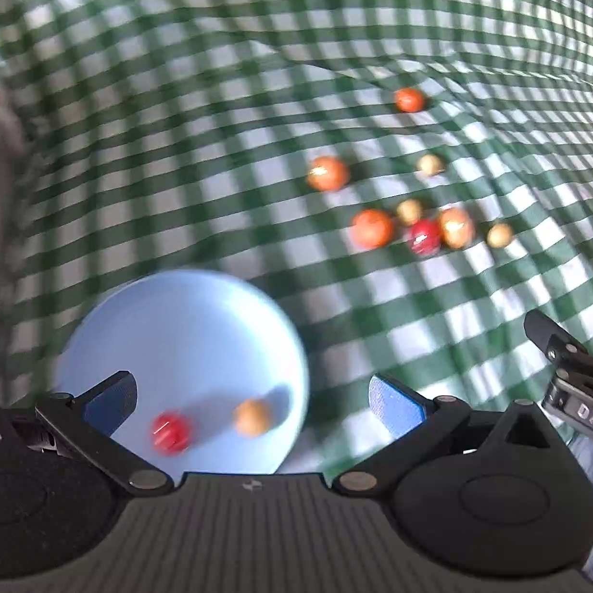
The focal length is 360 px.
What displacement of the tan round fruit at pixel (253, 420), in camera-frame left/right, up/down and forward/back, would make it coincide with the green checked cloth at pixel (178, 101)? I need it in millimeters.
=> left 107, then up 358, then forward 211
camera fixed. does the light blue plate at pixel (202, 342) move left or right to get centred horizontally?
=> right
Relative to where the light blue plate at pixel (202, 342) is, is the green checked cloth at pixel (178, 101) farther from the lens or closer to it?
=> farther
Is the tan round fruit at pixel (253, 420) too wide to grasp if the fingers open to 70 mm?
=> No
